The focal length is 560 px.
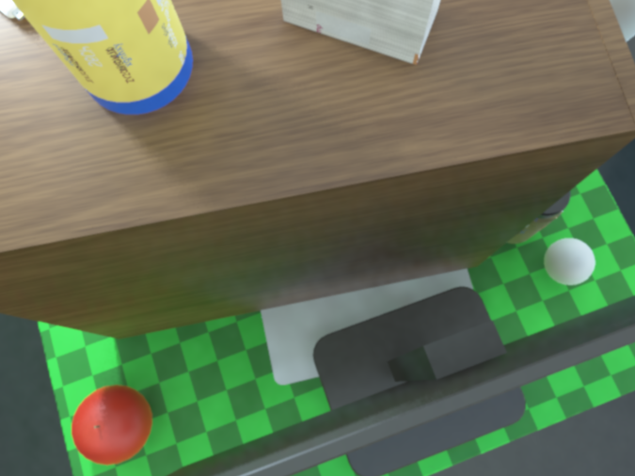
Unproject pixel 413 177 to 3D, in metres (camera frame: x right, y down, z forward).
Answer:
(0.056, -0.035, 0.324)

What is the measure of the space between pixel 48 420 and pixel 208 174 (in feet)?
2.441

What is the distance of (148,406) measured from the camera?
633 mm

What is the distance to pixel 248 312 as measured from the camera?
694 mm

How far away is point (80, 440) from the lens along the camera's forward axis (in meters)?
0.594

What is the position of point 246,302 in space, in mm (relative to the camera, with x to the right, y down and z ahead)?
(-79, 71, 619)

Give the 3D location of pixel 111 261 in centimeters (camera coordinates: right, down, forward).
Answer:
(-13.5, 1.5, 36.7)

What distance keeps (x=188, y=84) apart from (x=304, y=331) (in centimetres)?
41.3

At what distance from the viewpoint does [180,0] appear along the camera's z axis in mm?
349

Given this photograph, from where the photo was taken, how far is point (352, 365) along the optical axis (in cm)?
66.5

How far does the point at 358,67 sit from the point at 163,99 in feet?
0.385

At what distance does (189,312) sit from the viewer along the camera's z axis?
0.611 meters

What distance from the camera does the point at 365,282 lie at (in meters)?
0.651

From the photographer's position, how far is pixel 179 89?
0.330m

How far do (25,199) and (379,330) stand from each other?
1.477 ft

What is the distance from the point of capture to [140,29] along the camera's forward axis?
0.883 feet

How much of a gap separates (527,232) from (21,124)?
1.753ft
